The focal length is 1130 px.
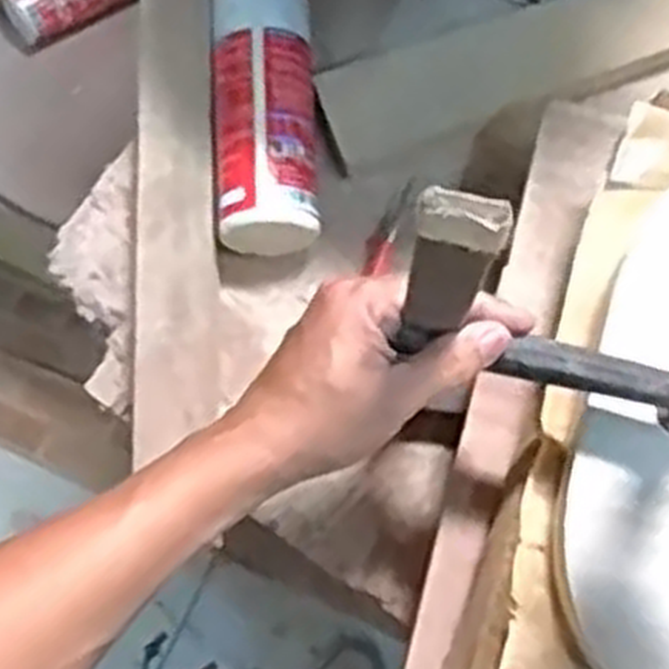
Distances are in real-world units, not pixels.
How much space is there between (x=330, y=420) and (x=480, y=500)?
16.2cm

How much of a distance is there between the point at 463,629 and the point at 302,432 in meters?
0.167

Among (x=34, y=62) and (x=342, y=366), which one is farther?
(x=34, y=62)

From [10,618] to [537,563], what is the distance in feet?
0.884

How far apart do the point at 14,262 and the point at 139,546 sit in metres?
1.127

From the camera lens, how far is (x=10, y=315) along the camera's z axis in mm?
1540

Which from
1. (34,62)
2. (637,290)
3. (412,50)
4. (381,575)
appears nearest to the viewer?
(637,290)

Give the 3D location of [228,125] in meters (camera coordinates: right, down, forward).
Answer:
(-0.068, -0.135, 0.740)

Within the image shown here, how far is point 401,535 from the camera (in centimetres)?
71.8

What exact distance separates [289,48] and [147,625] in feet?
2.808

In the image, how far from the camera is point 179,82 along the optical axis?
76.8 centimetres

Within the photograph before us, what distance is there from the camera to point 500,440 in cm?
65.7

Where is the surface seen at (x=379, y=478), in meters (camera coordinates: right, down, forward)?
(0.030, 0.093, 0.731)

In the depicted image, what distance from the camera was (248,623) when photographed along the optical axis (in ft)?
4.559

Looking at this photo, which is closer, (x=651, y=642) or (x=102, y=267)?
(x=651, y=642)

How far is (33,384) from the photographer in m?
1.524

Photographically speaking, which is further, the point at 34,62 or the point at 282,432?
the point at 34,62

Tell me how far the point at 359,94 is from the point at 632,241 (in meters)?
0.243

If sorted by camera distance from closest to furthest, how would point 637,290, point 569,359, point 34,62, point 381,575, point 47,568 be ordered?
point 47,568 < point 569,359 < point 637,290 < point 381,575 < point 34,62

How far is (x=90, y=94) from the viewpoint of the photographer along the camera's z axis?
1.228 metres

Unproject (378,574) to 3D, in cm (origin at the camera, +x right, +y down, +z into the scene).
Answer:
(2.8, 15.2, 71.4)

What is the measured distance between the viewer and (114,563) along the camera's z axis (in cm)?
47.5

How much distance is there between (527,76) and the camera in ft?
2.545
